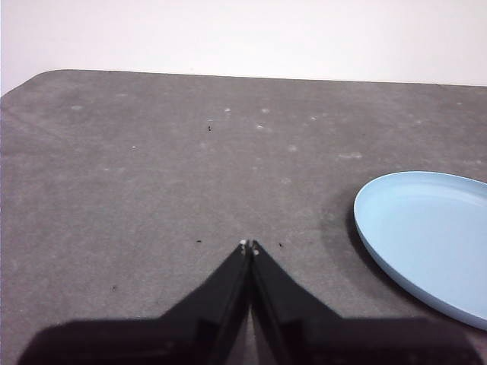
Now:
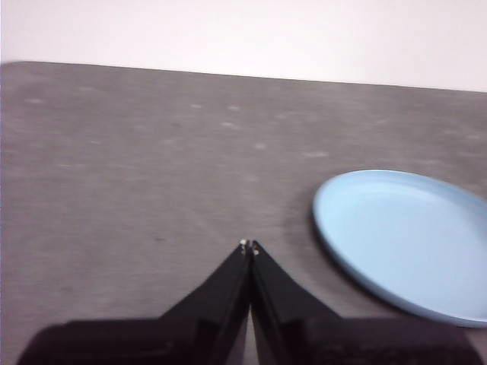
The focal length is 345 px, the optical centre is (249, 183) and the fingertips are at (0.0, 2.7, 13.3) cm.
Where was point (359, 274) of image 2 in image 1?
[400, 278]
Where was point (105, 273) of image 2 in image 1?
[150, 273]
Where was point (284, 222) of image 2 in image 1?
[321, 225]
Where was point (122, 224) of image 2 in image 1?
[163, 226]
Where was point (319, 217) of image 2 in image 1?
[356, 219]
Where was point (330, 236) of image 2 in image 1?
[367, 238]
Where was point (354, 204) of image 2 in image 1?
[393, 207]
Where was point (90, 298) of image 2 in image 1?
[136, 297]
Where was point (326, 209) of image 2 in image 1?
[362, 211]
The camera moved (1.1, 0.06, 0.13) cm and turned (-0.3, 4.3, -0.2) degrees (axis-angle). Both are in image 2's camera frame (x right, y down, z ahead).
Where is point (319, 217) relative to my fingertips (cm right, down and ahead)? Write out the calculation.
Match in image 1: (356, 219)
Lens distortion: small
Without the rotation = (356, 219) rotated by (0.3, -4.3, 0.2) degrees = (328, 217)
Parallax in x = 328 - 319 = 9 px, too small to triangulate
Depth ≈ 32.5 cm
Right of the camera = (x - centre x) * depth / focal length = (319 - 249) * 32.5 / 345 = 6.6 cm
Down from the camera = (y - centre y) * depth / focal length = (217 - 183) * 32.5 / 345 = 3.2 cm
Offset = (right, down, depth) - fingertips = (6.6, 3.2, 32.5) - (0.0, 2.7, 13.3) = (6.6, 0.5, 19.2) cm
If I closed now, would that point be between the fingertips? no
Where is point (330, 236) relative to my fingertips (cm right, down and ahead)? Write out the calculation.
Match in image 1: (367, 238)
Lens distortion: small
Without the rotation = (367, 238) rotated by (0.3, -4.3, 0.2) degrees = (338, 235)
Parallax in x = 338 - 330 = 8 px, too small to triangulate
Depth ≈ 32.7 cm
Right of the camera = (x - centre x) * depth / focal length = (330 - 249) * 32.7 / 345 = 7.7 cm
Down from the camera = (y - centre y) * depth / focal length = (236 - 183) * 32.7 / 345 = 5.0 cm
Offset = (right, down, depth) - fingertips = (7.7, 5.0, 32.7) - (0.0, 2.7, 13.3) = (7.7, 2.3, 19.4) cm
If I closed now, would that point be between the fingertips? no
